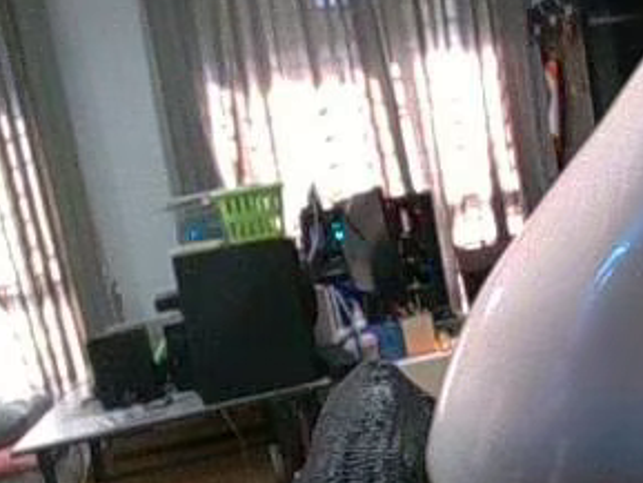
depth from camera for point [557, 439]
The depth is 6.5 centimeters.
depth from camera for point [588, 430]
The depth is 6.5 centimeters.
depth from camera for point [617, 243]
The depth is 6.6 centimeters.
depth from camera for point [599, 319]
The depth is 6.5 centimeters.
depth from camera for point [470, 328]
The depth is 7.6 centimeters.
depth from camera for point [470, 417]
The depth is 7.1 centimeters.
